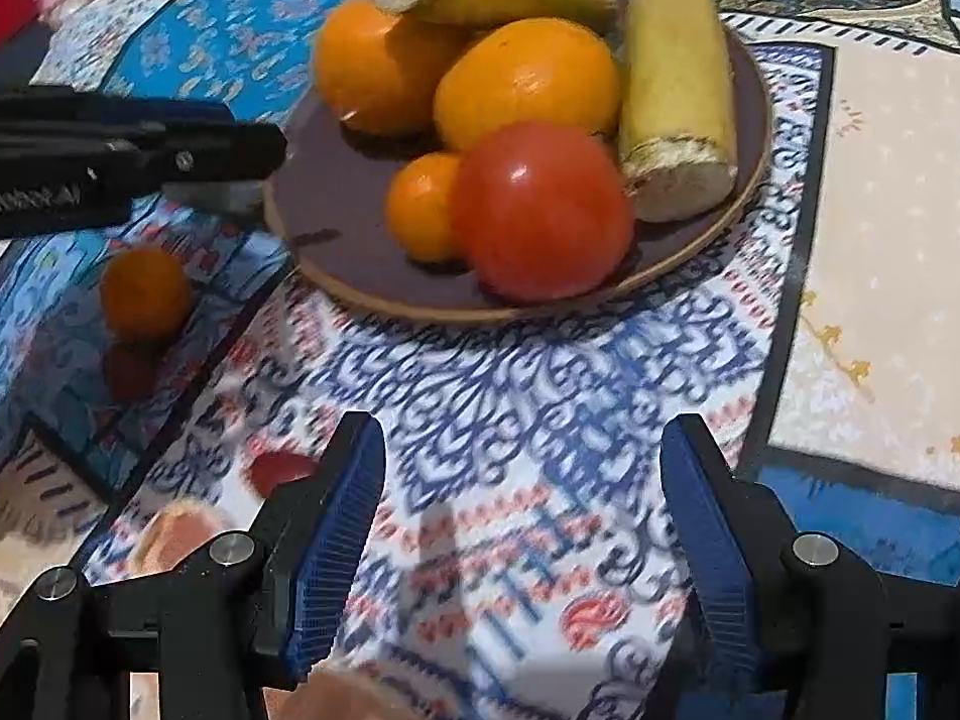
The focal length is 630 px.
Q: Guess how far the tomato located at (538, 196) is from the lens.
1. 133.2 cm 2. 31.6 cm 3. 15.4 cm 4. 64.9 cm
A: 3
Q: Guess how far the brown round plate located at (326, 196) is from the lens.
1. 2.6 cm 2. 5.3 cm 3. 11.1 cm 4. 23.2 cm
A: 4
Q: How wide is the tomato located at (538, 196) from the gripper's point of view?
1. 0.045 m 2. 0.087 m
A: 1
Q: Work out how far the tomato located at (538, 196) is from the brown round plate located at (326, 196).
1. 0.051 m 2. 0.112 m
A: 2
